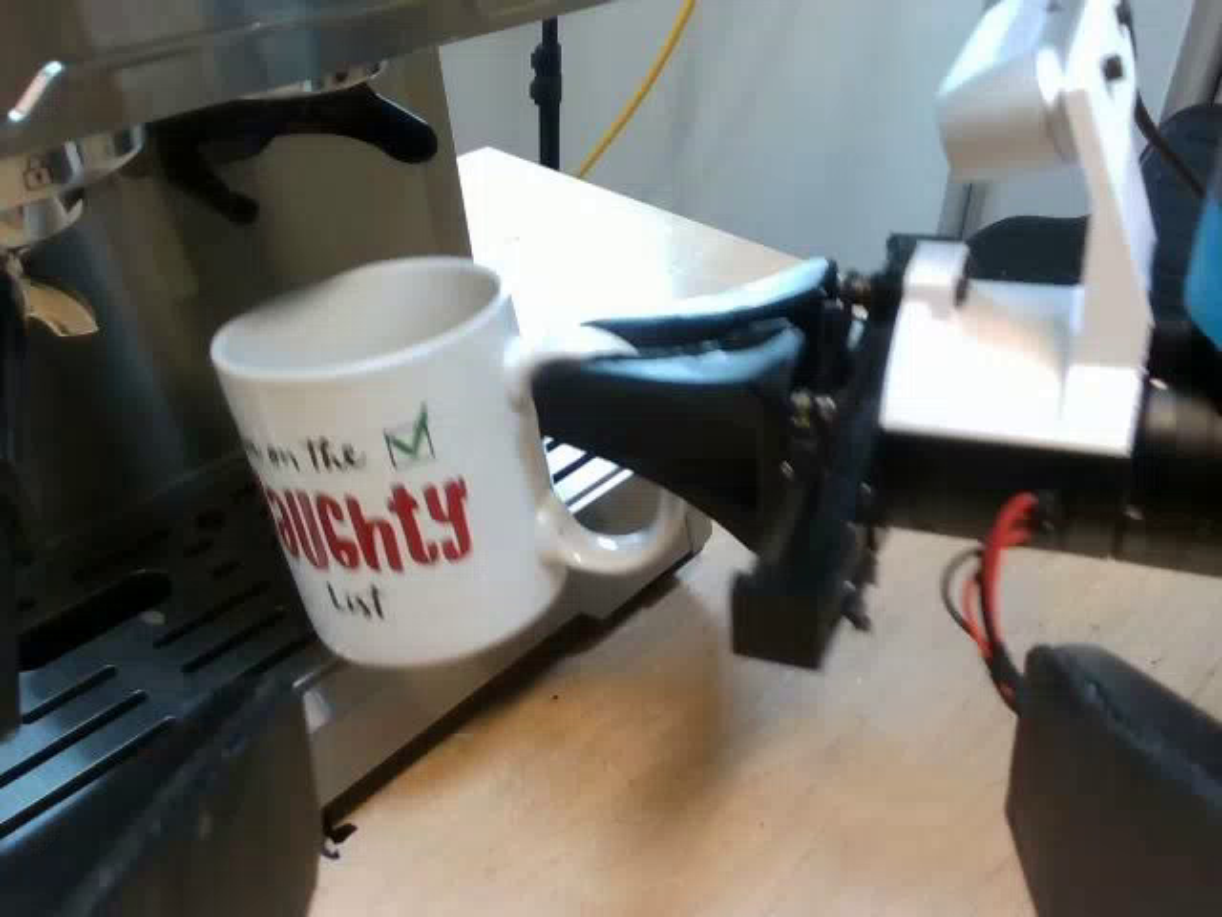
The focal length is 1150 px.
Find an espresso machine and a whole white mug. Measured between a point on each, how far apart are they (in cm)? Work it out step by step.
Espresso machine: pixel (115, 230), depth ~ 36.0 cm
Whole white mug: pixel (373, 478), depth ~ 28.1 cm
Difference in the image plane ~ 12.3 cm
Depth difference = 36.0 - 28.1 = 7.9 cm
Distance = sqrt(difference in the image plane**2 + depth difference**2) = sqrt(12.3**2 + 7.9**2) = 14.6 cm
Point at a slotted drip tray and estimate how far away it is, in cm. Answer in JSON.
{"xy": [115, 669], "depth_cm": 34.4}
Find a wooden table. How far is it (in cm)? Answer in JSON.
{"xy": [764, 803], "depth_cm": 38.6}
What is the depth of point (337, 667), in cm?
34.9
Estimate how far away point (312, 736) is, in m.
0.333
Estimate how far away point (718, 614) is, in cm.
46.0
